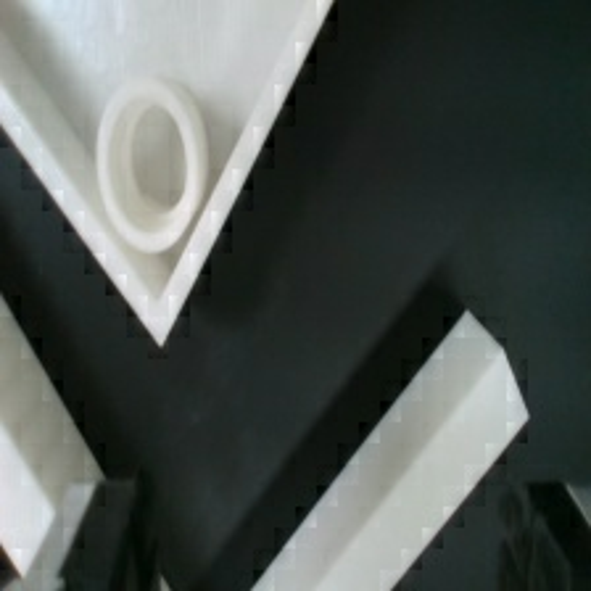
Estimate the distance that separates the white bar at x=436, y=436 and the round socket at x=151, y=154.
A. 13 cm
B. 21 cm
A. 13 cm
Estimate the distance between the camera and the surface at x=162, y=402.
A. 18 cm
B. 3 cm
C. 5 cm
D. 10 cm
A. 18 cm
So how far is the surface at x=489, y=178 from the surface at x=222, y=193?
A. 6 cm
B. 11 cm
B. 11 cm
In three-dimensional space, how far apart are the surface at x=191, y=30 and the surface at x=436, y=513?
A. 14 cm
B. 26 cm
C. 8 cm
A. 14 cm
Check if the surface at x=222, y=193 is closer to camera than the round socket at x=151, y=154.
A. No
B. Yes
B. Yes
